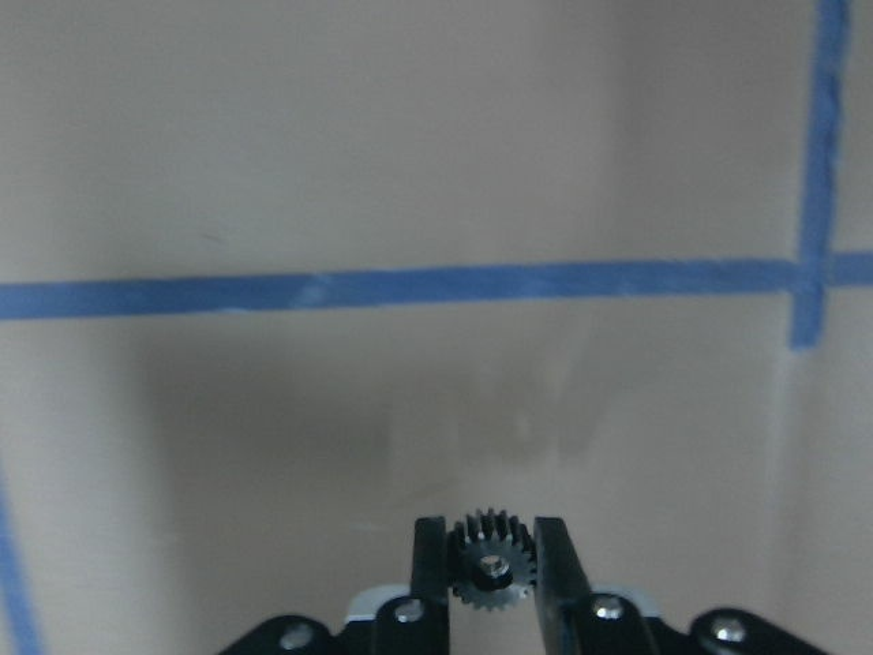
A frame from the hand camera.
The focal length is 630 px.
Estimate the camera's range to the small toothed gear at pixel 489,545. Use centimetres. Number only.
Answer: 14.3
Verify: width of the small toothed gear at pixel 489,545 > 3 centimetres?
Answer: nope
